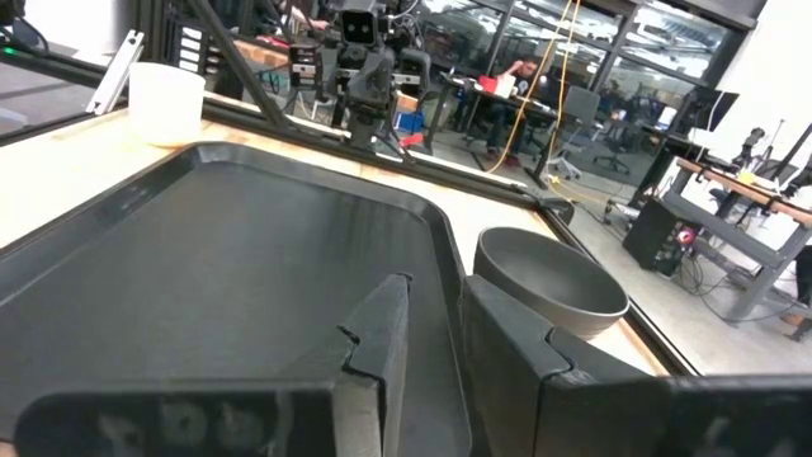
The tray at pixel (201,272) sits 34.7 cm from the camera.
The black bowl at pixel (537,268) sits 46.8 cm from the camera.
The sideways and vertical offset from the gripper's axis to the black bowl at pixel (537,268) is 14.1 cm right and 15.0 cm down.
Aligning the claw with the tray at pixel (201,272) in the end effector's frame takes 18.1 cm left and 10.0 cm down.
